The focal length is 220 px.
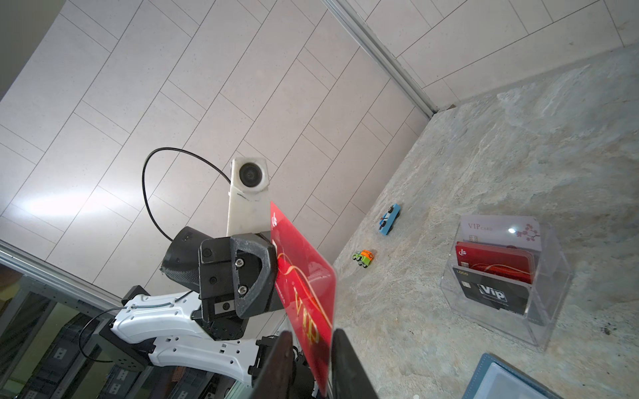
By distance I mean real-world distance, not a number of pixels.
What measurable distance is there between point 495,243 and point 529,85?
0.390 m

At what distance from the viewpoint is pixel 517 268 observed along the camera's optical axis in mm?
257

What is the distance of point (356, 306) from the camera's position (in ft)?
1.707

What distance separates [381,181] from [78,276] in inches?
38.44

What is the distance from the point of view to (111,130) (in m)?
0.618

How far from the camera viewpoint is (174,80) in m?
0.626

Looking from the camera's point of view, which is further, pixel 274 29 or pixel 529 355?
pixel 274 29

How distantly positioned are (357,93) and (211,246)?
0.689 m

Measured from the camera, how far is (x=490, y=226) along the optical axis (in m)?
0.293

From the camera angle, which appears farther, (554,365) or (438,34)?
(438,34)

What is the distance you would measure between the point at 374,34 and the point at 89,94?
0.807 metres

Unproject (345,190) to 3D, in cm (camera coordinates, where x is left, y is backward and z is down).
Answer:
(-12.5, -75.9, -7.6)

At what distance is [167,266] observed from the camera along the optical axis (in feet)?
0.856

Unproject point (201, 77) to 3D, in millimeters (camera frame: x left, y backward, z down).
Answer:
(302, -636, -366)

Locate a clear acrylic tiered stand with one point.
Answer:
(549,276)

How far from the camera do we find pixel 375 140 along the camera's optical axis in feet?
2.460

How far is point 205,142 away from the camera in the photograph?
2.181 feet
